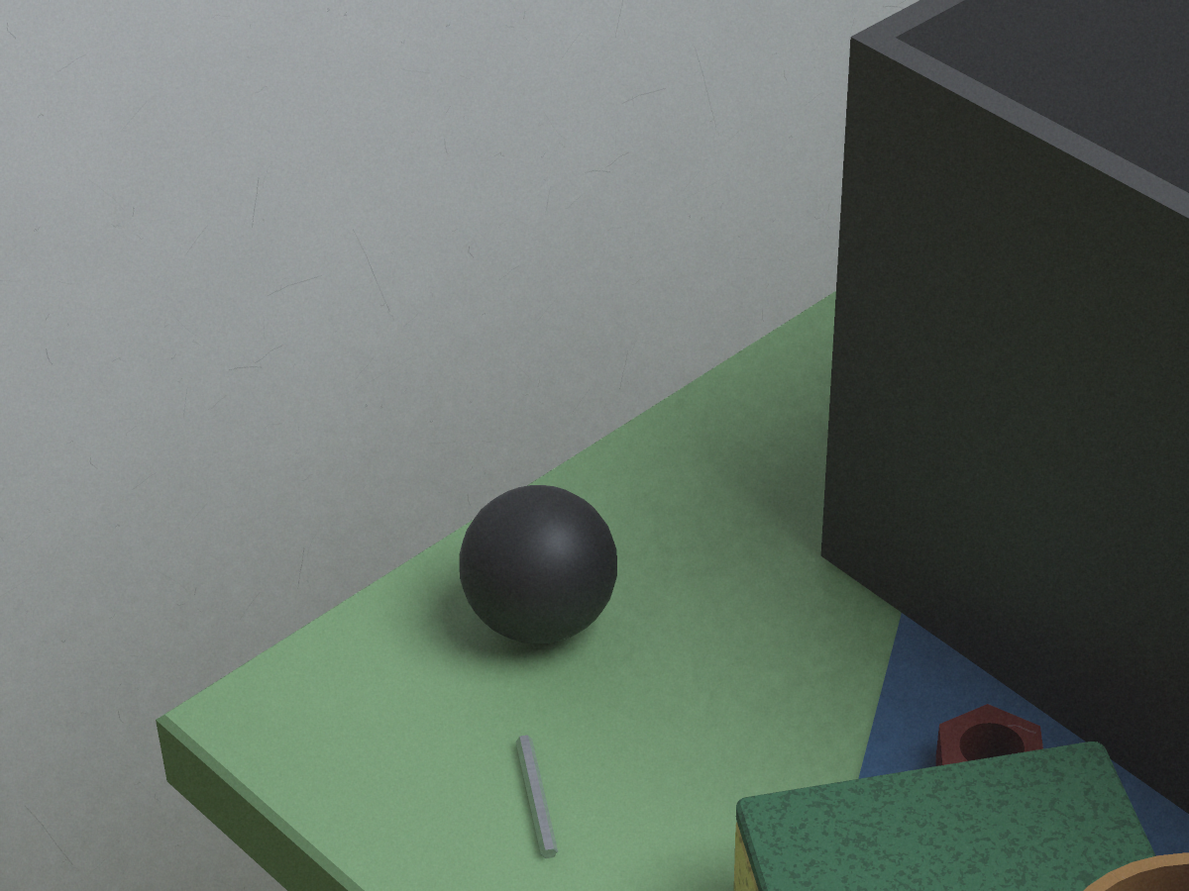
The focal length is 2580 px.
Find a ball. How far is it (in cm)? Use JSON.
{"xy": [538, 564], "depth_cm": 67.4}
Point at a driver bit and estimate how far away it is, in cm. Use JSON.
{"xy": [536, 797], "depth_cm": 65.6}
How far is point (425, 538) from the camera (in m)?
1.228
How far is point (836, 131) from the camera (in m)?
1.308
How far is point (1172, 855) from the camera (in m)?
0.541
